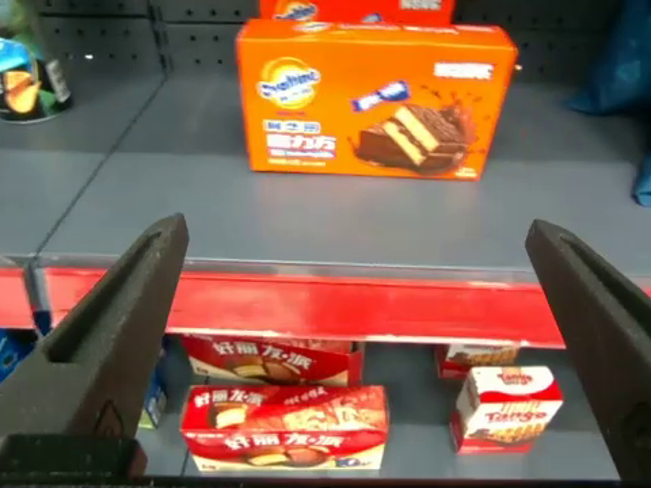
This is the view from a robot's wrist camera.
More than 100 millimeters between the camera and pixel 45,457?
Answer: no
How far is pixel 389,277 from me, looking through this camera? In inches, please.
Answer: 11.3 inches
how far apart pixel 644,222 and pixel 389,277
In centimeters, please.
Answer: 19.9 centimeters
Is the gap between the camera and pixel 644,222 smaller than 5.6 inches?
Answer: no
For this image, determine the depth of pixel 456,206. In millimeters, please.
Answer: 338 millimeters
